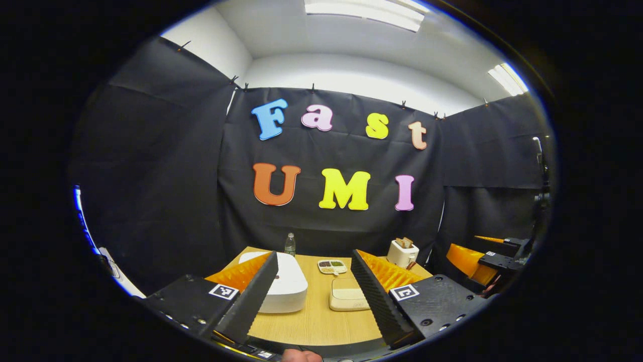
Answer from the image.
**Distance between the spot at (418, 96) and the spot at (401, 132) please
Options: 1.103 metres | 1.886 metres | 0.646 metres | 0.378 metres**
0.646 metres

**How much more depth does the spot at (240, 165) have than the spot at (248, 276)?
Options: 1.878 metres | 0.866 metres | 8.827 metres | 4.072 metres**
0.866 metres

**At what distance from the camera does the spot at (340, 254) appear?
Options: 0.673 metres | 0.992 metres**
0.992 metres

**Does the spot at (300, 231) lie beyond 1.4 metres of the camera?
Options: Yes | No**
No

